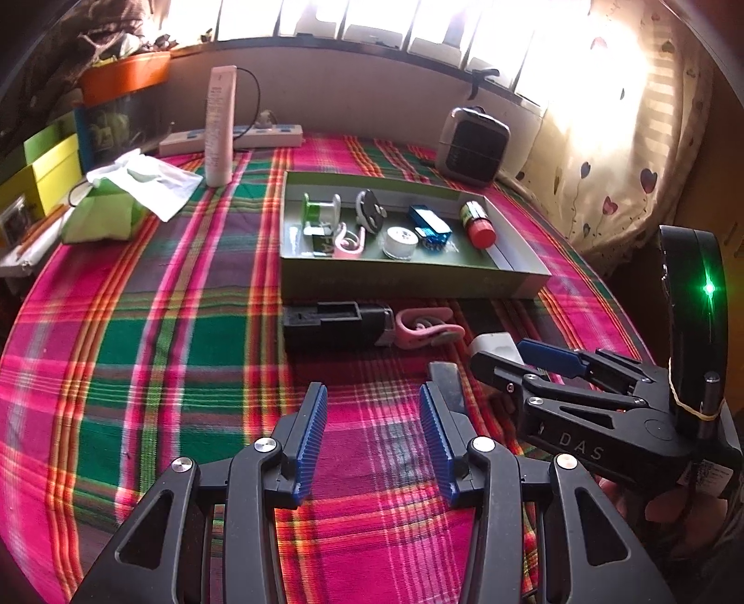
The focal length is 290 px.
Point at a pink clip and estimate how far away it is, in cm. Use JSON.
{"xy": [428, 328], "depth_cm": 17.9}
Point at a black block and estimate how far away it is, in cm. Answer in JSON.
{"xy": [335, 323], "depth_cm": 16.0}
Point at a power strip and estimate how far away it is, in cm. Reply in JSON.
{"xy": [270, 138], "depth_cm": 38.4}
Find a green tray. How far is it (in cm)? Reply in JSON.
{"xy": [409, 281], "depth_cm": 20.1}
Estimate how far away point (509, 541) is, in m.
0.041
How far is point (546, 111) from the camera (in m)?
0.455
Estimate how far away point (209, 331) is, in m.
0.161
